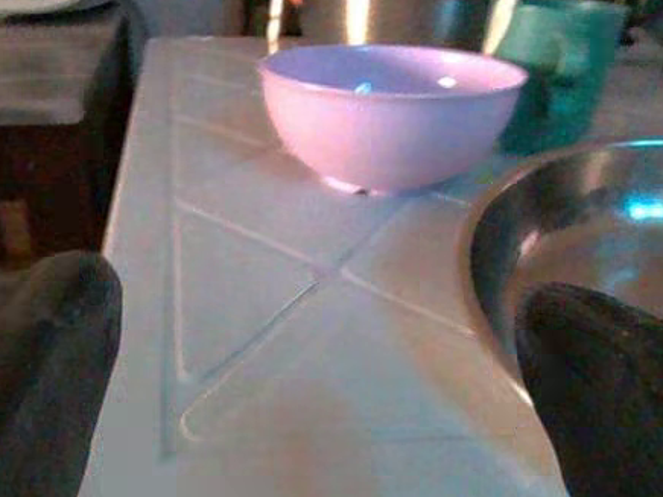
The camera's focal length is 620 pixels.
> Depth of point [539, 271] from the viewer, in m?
0.270 metres
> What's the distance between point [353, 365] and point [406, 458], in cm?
4.4 centimetres
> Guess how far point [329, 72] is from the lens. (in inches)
15.6 inches
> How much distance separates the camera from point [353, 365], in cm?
22.1 centimetres
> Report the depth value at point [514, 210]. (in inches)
10.8 inches
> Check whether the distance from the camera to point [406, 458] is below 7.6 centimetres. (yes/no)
no
